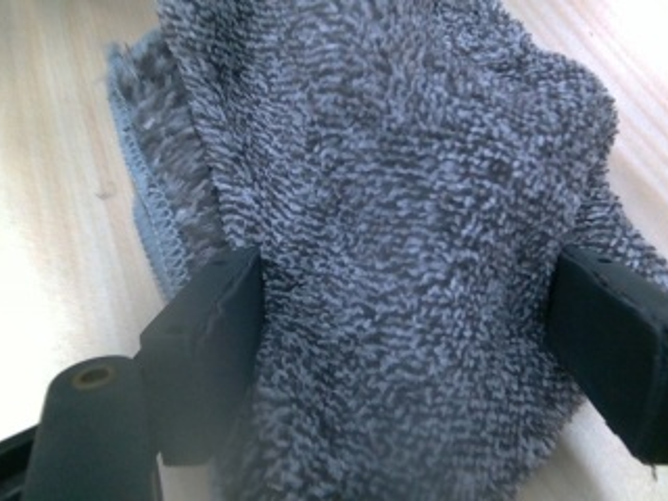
The distance between the lens and the surface at (53, 205) is 137 millimetres.
The distance separating the surface at (433, 76) and the surface at (247, 132) is roughly 44 millimetres.
The surface at (433, 76) lies at roughly 98 millimetres from the camera.
The surface at (554, 239) sits 87 millimetres from the camera.
From where the picture was taken, the surface at (247, 132) is about 105 millimetres away.
The distance from the camera to the surface at (598, 358) is 72 millimetres.
The distance from the camera to the surface at (410, 126) is 94 millimetres.
The surface at (650, 249) is at a depth of 94 millimetres.
